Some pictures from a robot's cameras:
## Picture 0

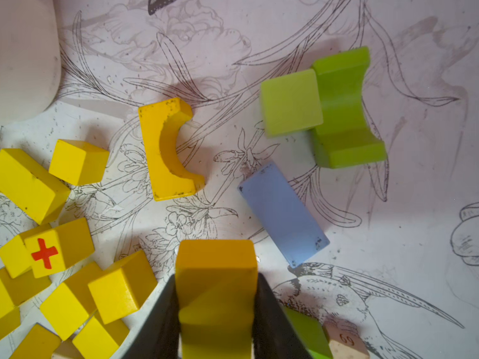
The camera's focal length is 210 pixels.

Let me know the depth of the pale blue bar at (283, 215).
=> Looks like 0.138 m.
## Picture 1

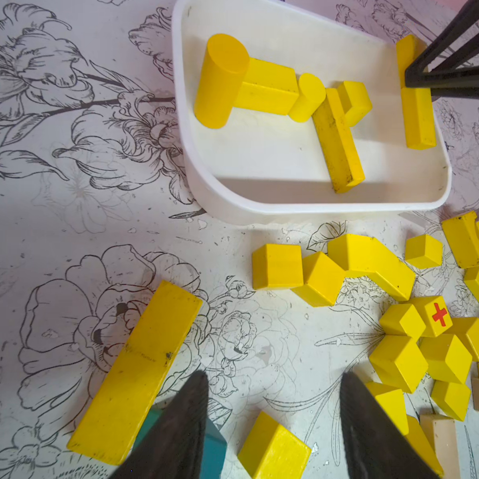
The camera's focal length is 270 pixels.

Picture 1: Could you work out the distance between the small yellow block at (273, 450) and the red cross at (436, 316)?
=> Around 0.182 m, point to point.
